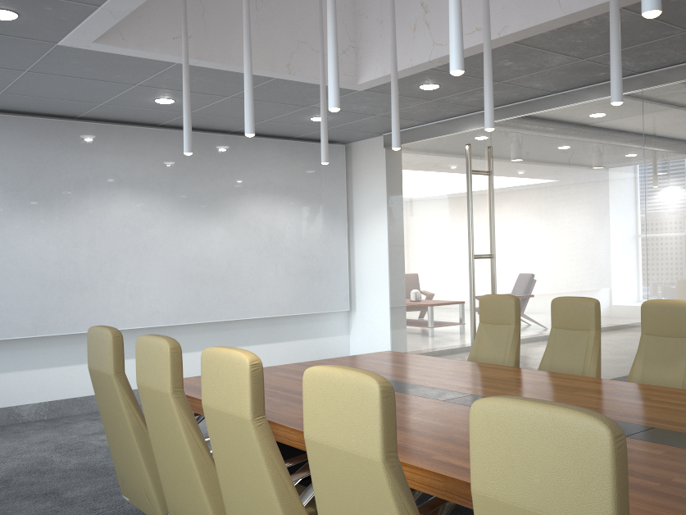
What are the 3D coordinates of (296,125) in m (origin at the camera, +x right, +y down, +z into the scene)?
(-0.60, -1.71, 9.44)

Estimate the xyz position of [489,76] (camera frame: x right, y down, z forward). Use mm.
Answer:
(1017, -1252, 5004)

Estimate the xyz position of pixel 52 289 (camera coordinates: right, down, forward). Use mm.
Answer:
(-3298, 369, 8399)

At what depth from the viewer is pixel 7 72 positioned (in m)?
6.60

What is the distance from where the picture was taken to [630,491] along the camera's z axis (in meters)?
2.59

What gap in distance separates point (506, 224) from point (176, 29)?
438 cm

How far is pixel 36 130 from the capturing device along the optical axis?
8326 millimetres

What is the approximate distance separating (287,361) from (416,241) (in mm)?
2564

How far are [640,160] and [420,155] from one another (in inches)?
128

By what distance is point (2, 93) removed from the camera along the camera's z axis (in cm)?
738

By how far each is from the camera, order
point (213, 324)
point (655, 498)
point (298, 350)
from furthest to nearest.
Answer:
point (298, 350)
point (213, 324)
point (655, 498)

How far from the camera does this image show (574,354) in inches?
223

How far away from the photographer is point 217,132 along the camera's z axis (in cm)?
988

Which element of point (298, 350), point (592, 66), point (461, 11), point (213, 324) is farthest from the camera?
point (298, 350)

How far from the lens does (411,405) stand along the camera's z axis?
4234 mm

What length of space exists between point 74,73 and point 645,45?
503cm

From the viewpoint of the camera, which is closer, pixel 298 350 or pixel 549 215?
pixel 549 215

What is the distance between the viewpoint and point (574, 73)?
23.0 ft

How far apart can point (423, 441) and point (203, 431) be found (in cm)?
468

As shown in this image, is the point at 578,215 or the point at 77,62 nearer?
the point at 77,62

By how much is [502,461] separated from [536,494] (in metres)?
0.12

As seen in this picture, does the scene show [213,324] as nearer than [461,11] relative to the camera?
No

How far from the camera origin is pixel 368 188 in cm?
1069
